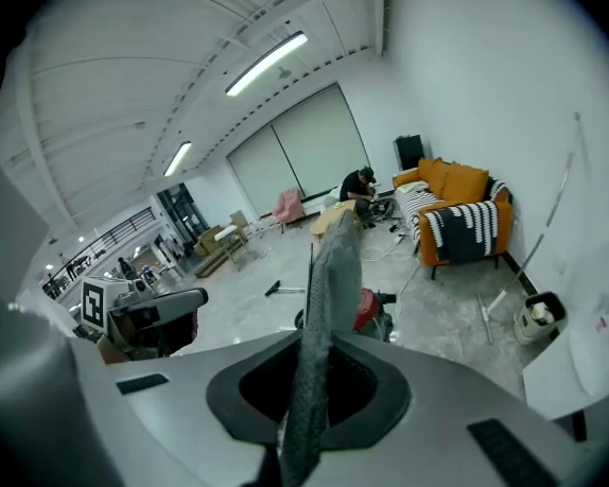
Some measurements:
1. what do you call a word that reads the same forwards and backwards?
a palindrome
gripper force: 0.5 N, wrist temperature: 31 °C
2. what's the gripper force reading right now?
0.5 N
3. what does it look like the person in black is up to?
they're crouched down, seemingly working on something near the floor.
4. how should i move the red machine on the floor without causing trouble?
slowly, minding any cables
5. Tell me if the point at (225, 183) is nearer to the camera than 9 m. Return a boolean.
true
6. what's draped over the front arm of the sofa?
a black and white patterned blanket
